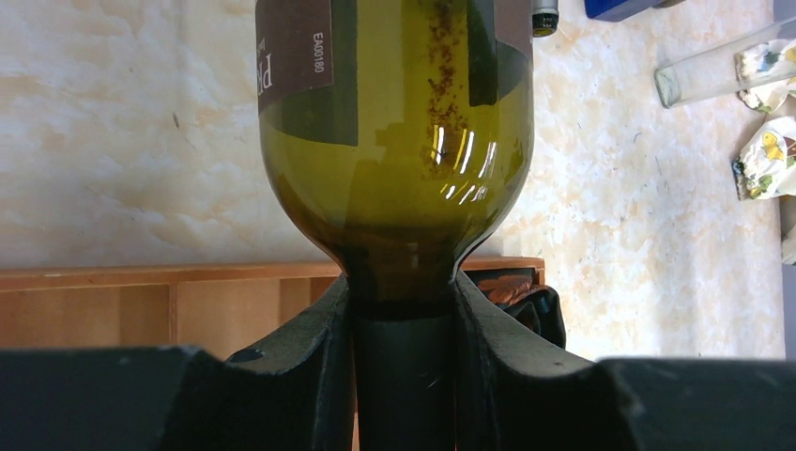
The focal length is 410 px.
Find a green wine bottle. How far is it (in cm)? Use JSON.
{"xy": [396, 89], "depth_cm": 8.1}
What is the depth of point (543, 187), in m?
0.39
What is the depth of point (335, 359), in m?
0.09
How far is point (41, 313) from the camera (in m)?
0.20
